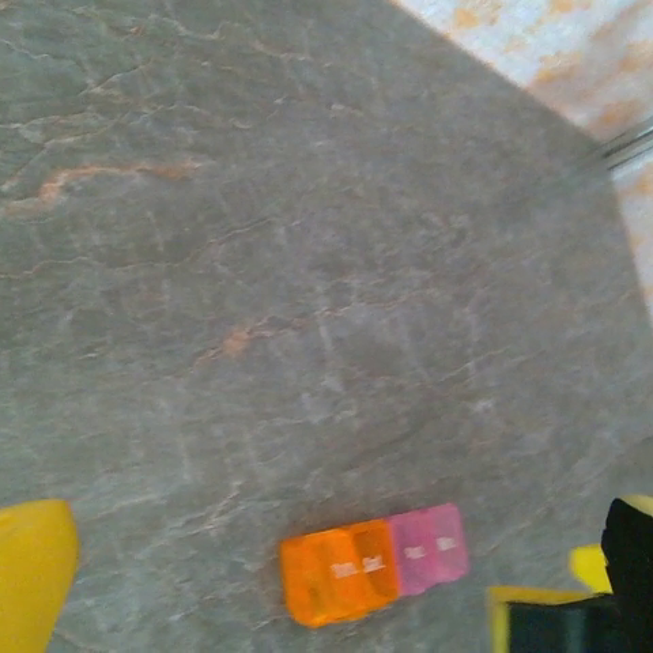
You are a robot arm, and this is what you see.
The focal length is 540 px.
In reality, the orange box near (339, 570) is 41 millimeters wide.
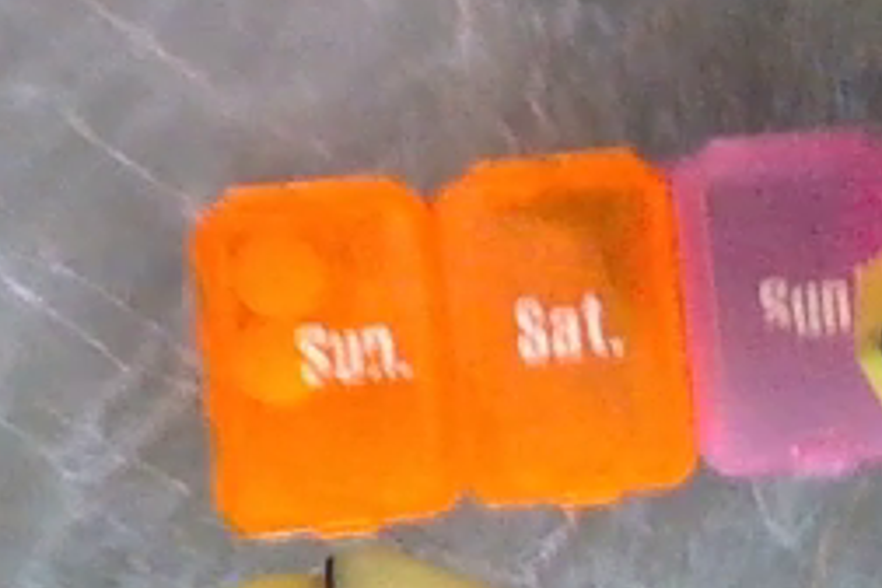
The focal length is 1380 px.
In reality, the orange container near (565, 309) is 28 millimeters wide.
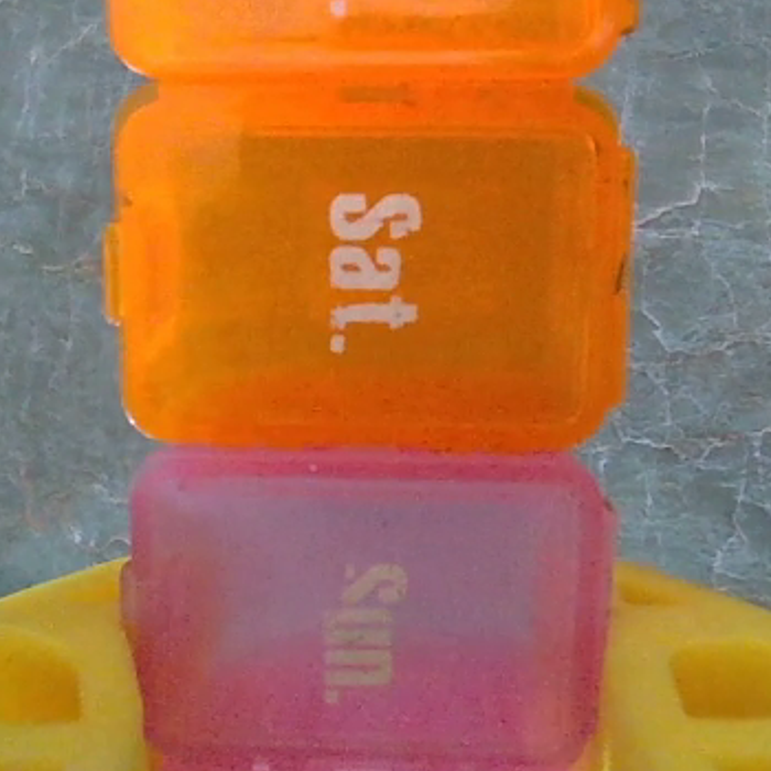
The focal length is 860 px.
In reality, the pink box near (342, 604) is 24 millimeters wide.
